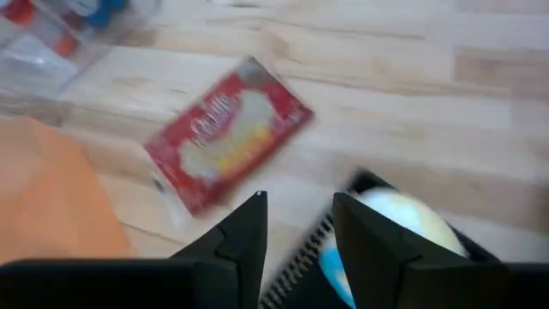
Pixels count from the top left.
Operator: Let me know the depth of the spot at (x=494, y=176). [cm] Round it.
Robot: 25 cm
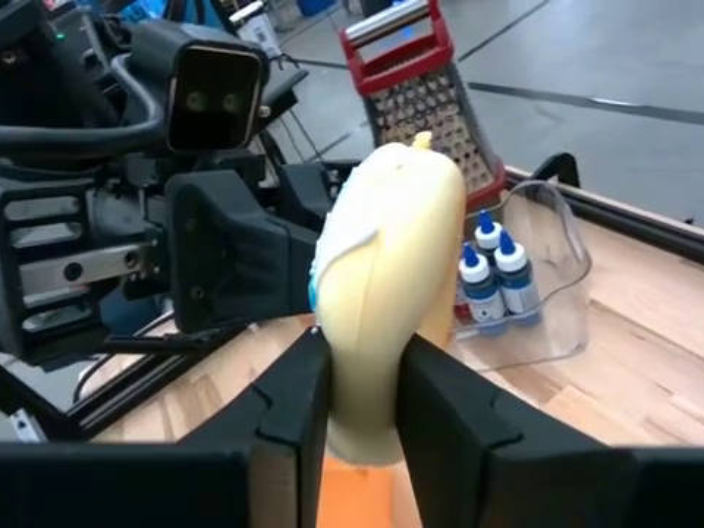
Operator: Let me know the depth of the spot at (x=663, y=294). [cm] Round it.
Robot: 50 cm
